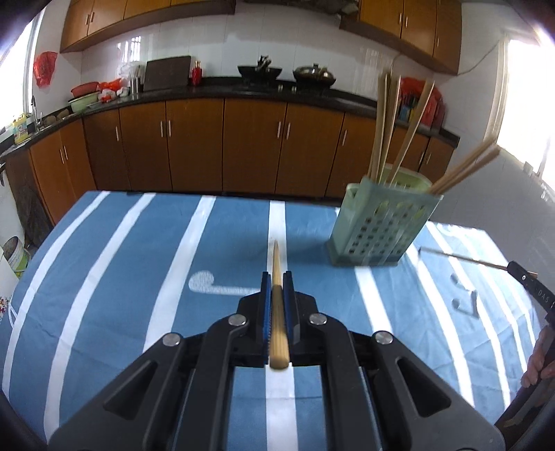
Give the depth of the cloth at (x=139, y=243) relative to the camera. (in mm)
288
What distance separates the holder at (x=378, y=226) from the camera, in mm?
264
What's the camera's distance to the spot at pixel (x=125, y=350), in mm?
162
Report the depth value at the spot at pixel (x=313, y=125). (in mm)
1270
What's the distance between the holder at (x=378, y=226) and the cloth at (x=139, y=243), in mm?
357
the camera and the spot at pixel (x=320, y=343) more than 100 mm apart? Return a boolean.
False
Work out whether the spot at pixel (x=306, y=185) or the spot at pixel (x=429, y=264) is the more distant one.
spot at pixel (x=306, y=185)
